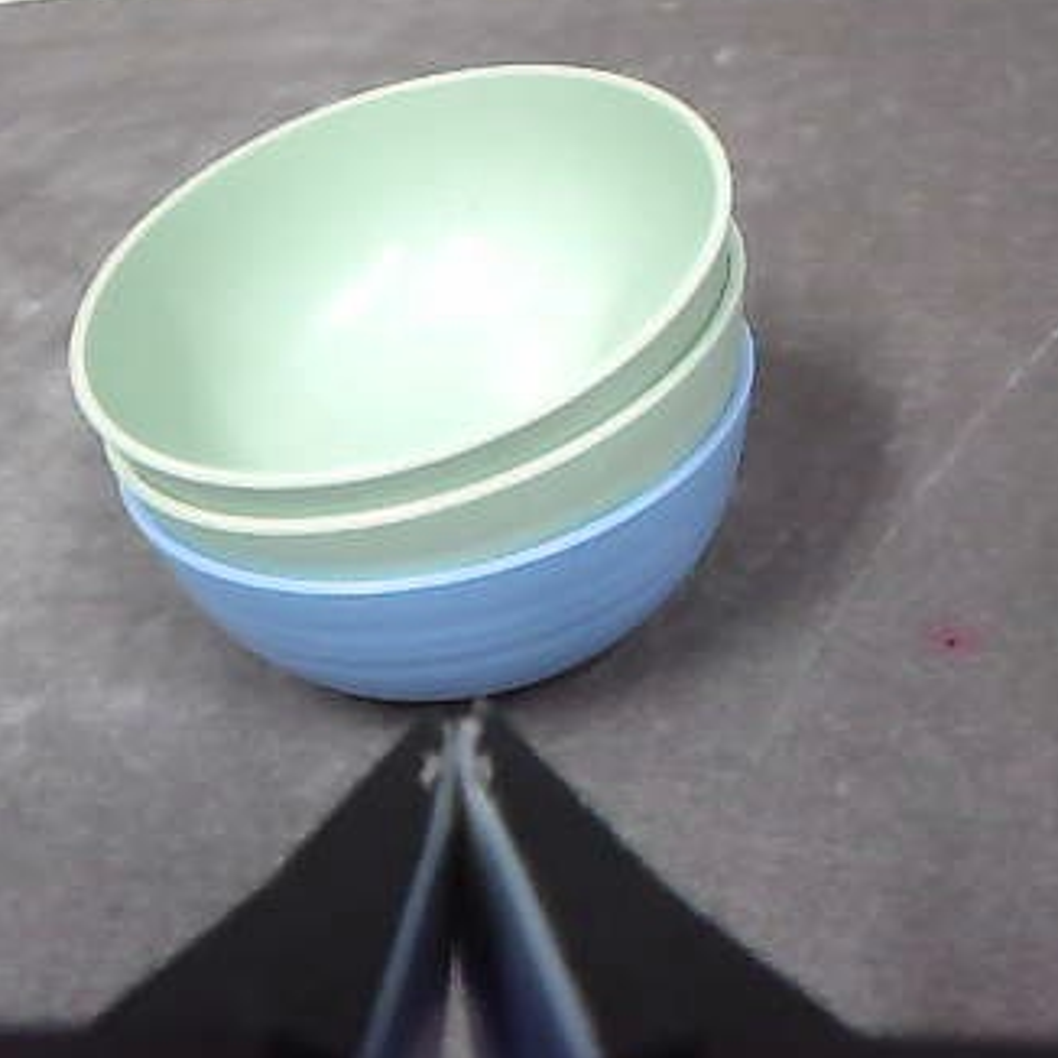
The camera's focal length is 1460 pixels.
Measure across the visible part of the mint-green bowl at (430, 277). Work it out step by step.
True size ≈ 12.8 cm
Edges: (81, 407), (729, 176)
Size in the image = √((729 - 81)² + (407 - 176)²) = 688 px
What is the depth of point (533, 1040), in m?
0.092
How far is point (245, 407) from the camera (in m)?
0.343
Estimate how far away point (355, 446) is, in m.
0.355
